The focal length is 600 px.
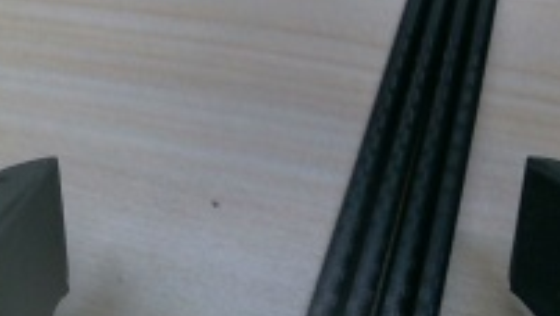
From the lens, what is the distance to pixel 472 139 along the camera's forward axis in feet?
0.41

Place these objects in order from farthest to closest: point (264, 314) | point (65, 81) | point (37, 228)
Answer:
1. point (65, 81)
2. point (264, 314)
3. point (37, 228)

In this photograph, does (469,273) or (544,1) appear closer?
(469,273)

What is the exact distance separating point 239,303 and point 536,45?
8.6 cm

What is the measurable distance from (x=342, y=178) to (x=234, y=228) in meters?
0.02

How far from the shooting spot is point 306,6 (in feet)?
0.46

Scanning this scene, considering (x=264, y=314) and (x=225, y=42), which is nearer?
(x=264, y=314)

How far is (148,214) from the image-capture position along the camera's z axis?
11.5 cm

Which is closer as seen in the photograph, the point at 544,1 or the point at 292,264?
the point at 292,264

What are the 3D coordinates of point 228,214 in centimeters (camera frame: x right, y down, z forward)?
(-1.0, 1.1, 11.6)

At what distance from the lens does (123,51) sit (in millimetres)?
133

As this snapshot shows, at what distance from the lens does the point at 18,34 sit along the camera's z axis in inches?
5.29

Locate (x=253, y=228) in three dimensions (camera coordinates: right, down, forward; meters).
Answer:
(-0.005, 0.013, 0.115)

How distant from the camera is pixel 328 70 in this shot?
13.2cm

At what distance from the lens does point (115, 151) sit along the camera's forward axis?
0.12 m

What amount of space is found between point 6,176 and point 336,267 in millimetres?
59

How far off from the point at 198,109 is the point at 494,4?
0.233ft

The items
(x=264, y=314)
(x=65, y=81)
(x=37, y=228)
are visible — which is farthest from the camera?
(x=65, y=81)

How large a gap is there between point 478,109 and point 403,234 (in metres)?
0.03

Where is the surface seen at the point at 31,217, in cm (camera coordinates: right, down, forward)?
(-3.2, 0.8, 7.5)

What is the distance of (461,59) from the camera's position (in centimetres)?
13.2

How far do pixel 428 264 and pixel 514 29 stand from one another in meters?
0.06

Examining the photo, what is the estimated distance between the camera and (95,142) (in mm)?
122
